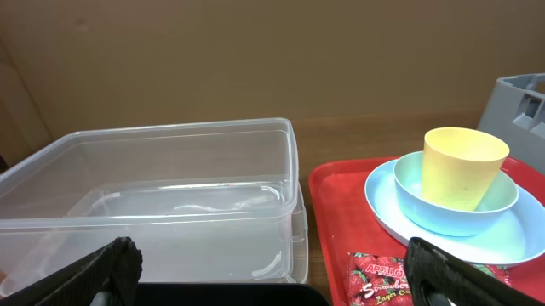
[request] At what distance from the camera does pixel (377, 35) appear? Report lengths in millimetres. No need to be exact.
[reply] 525 millimeters.
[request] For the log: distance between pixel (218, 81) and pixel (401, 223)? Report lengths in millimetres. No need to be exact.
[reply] 431 millimeters.
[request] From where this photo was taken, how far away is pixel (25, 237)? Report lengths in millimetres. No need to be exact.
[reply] 227 millimeters.
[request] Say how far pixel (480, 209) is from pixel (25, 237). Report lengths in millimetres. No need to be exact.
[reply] 445 millimeters.
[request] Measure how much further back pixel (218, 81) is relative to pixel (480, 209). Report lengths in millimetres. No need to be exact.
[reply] 264 millimeters.
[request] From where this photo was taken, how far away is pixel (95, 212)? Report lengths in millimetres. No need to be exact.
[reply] 382 millimeters.
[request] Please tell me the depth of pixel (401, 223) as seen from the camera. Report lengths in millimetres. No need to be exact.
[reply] 319 millimeters.
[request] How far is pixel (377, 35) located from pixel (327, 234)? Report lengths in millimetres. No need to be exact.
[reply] 405 millimeters.
